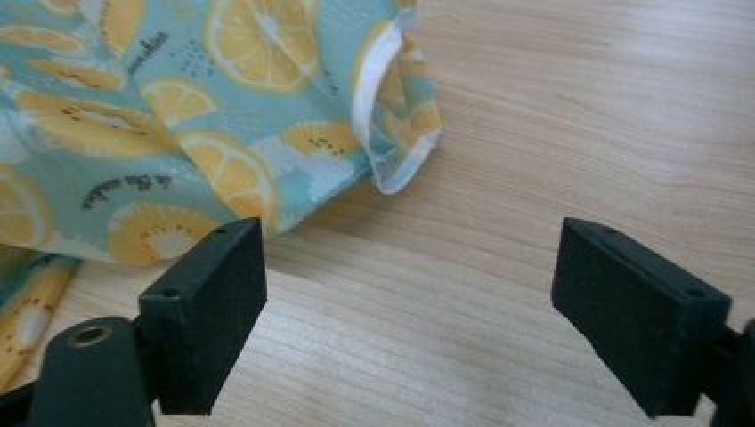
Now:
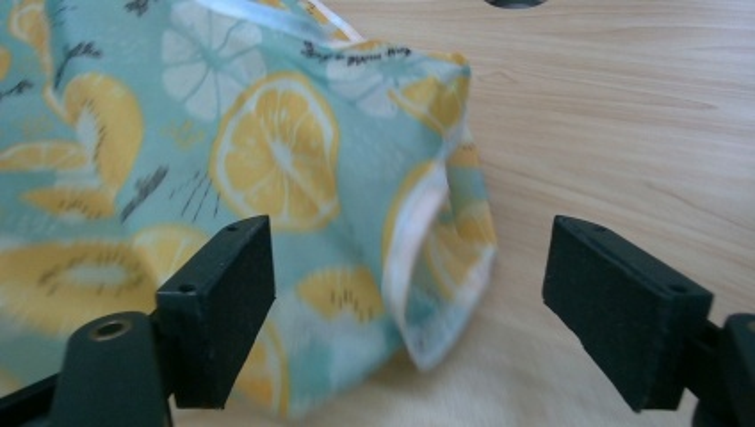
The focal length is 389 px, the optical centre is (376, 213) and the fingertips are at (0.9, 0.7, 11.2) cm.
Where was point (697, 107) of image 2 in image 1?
[597, 44]
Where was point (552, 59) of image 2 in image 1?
[490, 6]
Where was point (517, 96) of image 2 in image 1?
[460, 33]
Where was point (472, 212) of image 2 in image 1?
[422, 107]
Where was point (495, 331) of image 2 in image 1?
[440, 192]
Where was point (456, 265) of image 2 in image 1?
[410, 133]
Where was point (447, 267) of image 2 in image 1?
[403, 135]
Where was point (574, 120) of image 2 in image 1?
[505, 50]
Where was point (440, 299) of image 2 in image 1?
[397, 150]
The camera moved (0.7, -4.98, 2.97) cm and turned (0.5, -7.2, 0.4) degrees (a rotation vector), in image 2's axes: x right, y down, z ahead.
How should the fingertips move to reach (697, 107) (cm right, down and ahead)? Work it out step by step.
Match in image 1: (597, 44)
Lens distortion: small
With the camera's turn undone = (597, 44) rotated by (-0.5, 7.2, -0.4) degrees = (665, 32)
Disparity in y = 32 - 107 = -75 px
Pixels from centre = 32 - 213 = -181 px
Depth = (focal length * move down - pixels from centre * move ahead) / disparity = (389 * (-4.98) - (-181) * 2.97) / (-75) = (-1937.22 - (-537.57)) / (-75) = -1399.65 / (-75) = 18.7 cm
Right of the camera: about 15.6 cm
Down from the camera: about -5.1 cm
From the fingertips = (right, down, depth) - fingertips = (15.6, -5.1, 18.7) - (0.9, 0.7, 11.2) = (14.7, -5.8, 7.5) cm
Is that point where the fingertips would close? no
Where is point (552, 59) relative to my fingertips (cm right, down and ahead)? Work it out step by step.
Match in image 1: (490, 6)
Lens distortion: small
With the camera's turn undone = (490, 6) rotated by (-0.5, 7.2, -0.4) degrees = (543, 0)
Disparity in y = 0 - 59 = -59 px
Pixels from centre = 0 - 213 = -213 px
Depth = (focal length * move down - pixels from centre * move ahead) / disparity = (389 * (-4.98) - (-213) * 2.97) / (-59) = (-1937.22 - (-632.61)) / (-59) = -1304.61 / (-59) = 22.1 cm
Right of the camera: about 10.2 cm
Down from the camera: about -8.9 cm
From the fingertips = (right, down, depth) - fingertips = (10.2, -8.9, 22.1) - (0.9, 0.7, 11.2) = (9.3, -9.6, 10.9) cm
Is that point where the fingertips would close? no
